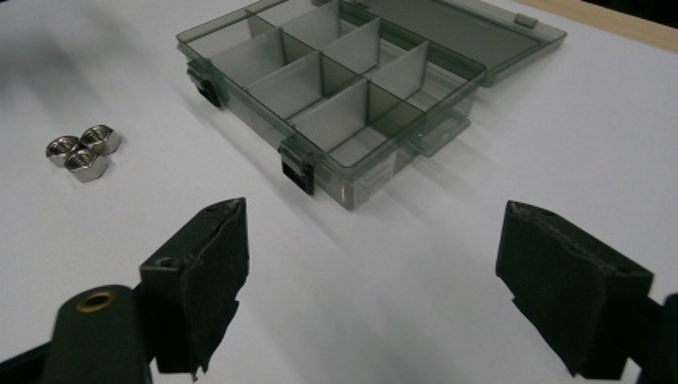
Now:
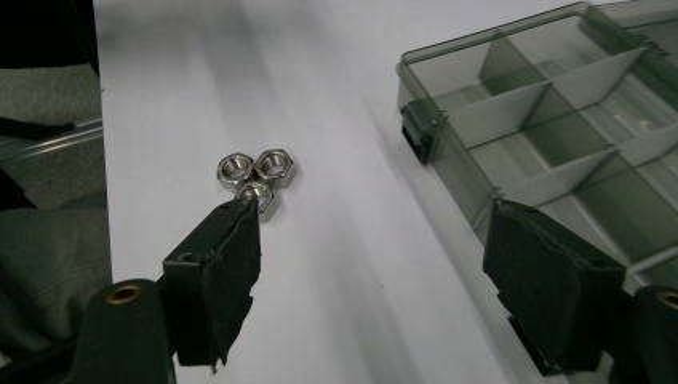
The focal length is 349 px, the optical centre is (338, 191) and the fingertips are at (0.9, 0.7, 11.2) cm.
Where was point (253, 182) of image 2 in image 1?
[79, 151]
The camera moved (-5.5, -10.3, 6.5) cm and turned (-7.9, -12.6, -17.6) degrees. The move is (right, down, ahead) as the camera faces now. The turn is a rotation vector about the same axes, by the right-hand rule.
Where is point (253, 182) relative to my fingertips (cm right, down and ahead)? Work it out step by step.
In image 1: (79, 151)
Lens distortion: small
Without the rotation = (79, 151) rotated by (7.9, 12.6, 17.6) degrees = (203, 50)
Disparity in y = 50 - 182 = -132 px
Pixels from centre = 50 - 191 = -141 px
Depth = (focal length * move down - pixels from centre * move ahead) / disparity = (349 * (-10.3) - (-141) * 6.5) / (-132) = (-3594.7 - (-916.5)) / (-132) = -2678.2 / (-132) = 20.3 cm
Right of the camera = (x - centre x) * depth / focal length = (253 - 338) * 20.3 / 349 = -4.9 cm
Down from the camera = (y - centre y) * depth / focal length = (182 - 191) * 20.3 / 349 = -0.5 cm
From the fingertips = (right, down, depth) - fingertips = (-4.9, -0.5, 20.3) - (0.9, 0.7, 11.2) = (-5.8, -1.2, 9.1) cm
Is that point where the fingertips would close? no
